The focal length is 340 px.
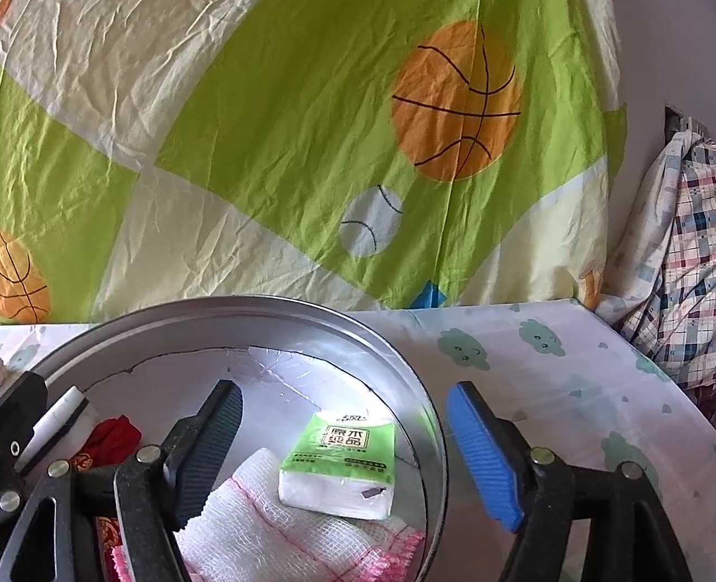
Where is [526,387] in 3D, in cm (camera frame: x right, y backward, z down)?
(13.9, -24.9, 7.8)

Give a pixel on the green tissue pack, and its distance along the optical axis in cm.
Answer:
(340, 463), 13.6 cm

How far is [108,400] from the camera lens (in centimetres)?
20.4

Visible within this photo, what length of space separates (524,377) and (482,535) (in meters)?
0.153

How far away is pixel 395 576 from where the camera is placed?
10.2 centimetres

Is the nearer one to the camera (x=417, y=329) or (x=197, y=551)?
(x=197, y=551)

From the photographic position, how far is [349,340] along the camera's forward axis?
23.0 centimetres

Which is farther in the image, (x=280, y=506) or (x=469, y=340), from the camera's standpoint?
(x=469, y=340)

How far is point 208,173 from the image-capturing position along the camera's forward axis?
0.919 feet

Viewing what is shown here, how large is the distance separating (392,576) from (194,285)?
326mm

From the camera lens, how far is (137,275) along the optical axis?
31.5cm

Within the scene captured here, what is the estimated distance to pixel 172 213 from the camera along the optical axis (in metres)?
0.290

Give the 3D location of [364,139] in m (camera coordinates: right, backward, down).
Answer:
(0.007, -0.288, -0.138)

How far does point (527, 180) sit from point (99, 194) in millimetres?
433

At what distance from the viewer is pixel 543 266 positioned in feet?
1.163

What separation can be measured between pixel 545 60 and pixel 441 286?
277 millimetres

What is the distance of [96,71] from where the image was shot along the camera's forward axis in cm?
19.0

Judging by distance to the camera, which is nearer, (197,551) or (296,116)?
(197,551)
